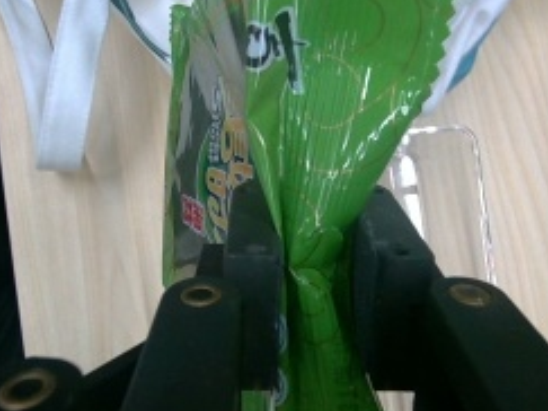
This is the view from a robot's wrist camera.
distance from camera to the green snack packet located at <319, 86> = 8.1 cm
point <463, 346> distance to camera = 6.2 cm
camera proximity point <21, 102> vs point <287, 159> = point <287, 159>
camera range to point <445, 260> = 33.4 cm
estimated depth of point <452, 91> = 33.9 cm
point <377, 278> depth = 7.7 cm
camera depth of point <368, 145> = 8.4 cm
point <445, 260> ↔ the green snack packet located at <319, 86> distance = 28.1 cm
